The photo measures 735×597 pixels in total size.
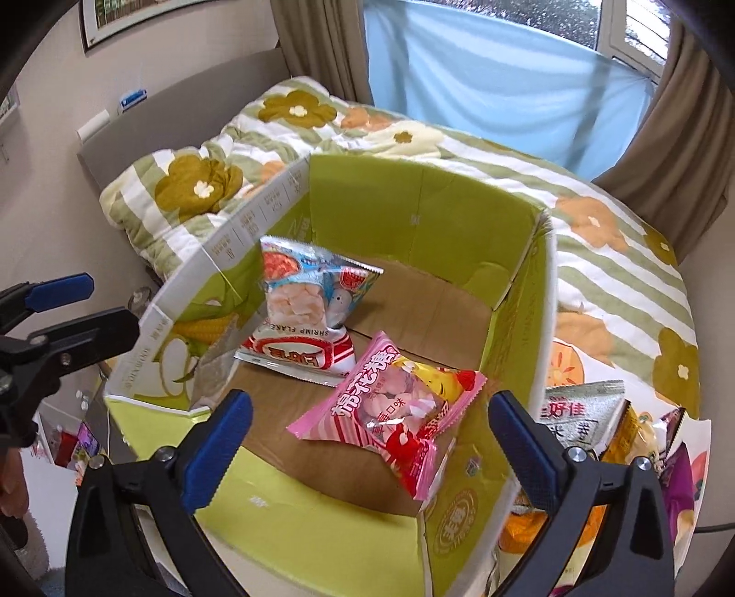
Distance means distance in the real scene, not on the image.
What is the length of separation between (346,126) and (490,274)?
95.4cm

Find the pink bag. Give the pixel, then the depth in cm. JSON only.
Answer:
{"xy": [394, 418], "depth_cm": 17.7}

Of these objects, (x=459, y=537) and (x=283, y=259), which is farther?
(x=283, y=259)

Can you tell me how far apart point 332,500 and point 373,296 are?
0.675 feet

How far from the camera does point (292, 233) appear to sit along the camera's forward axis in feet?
0.952

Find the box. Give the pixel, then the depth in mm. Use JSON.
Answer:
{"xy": [459, 211], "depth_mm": 252}

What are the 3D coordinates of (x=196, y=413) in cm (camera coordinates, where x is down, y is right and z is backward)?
(9.6, -16.4, -22.3)

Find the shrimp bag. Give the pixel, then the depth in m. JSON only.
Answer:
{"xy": [308, 299], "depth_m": 0.219}

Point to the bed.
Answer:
[619,256]

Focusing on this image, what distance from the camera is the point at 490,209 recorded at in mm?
232

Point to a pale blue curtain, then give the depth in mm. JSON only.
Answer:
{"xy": [496, 87], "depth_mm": 850}

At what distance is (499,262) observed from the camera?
10.22 inches

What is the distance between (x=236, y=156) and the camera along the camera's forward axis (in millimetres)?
737

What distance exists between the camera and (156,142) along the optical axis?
25.41 inches

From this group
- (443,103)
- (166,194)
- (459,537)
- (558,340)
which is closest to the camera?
(459,537)

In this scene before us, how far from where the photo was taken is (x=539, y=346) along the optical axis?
0.143 meters

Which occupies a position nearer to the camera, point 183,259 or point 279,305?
point 279,305

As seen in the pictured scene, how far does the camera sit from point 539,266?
7.39 inches

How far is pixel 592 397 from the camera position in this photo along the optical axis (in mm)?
160

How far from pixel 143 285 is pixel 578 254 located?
1.545 meters

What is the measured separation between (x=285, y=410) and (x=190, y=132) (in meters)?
1.084

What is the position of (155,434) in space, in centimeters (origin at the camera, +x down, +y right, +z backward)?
(8.7, -15.4, -14.7)
